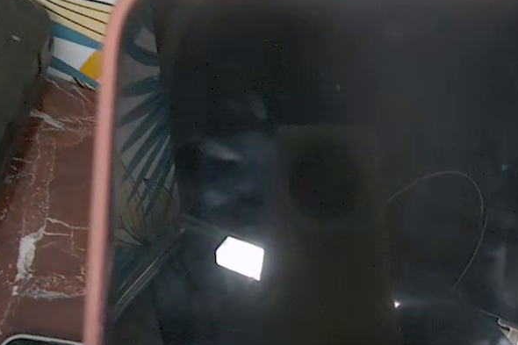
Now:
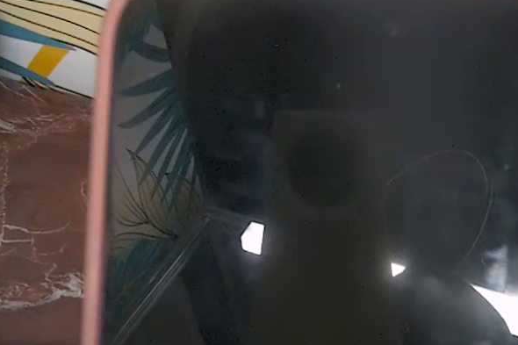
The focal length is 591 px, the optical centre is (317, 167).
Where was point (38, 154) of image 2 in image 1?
[82, 153]
